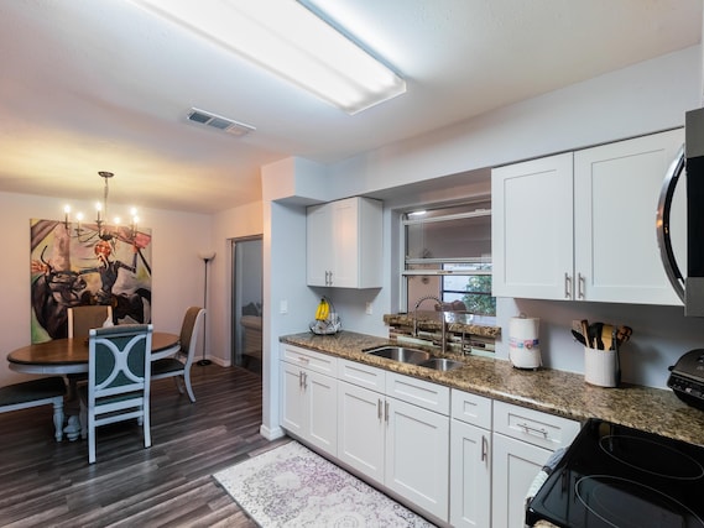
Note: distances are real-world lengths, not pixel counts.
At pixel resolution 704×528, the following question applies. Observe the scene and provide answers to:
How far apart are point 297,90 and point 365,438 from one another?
7.16 ft

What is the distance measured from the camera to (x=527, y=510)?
0.91m

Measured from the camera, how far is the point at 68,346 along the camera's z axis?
3.52 metres

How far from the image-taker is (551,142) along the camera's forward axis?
193cm

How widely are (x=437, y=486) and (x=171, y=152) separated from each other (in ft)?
9.73

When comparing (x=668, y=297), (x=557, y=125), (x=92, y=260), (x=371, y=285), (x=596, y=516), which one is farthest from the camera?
(x=92, y=260)

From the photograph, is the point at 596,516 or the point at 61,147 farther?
the point at 61,147

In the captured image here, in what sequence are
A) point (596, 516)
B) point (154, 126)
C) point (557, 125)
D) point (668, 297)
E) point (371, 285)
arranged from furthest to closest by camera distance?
1. point (371, 285)
2. point (154, 126)
3. point (557, 125)
4. point (668, 297)
5. point (596, 516)

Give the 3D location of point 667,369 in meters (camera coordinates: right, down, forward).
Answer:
(1.59, 0.53, 1.80)

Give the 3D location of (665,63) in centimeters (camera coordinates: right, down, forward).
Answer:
(140, -90, 161)

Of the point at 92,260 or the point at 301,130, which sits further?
the point at 92,260

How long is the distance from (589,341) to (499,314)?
631 millimetres

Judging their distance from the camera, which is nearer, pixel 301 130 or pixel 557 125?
pixel 557 125

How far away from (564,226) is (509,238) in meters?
0.29

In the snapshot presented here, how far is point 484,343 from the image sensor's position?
99.7 inches

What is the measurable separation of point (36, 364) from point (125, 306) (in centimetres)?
207

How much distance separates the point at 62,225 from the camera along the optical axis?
14.7ft

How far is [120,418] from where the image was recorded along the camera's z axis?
3005 millimetres

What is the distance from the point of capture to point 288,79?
65.8 inches

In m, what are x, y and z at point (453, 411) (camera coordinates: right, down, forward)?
(0.55, 0.79, 1.94)

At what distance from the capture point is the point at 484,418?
1814 mm

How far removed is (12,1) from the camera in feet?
4.21

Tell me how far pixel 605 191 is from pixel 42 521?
3572 mm
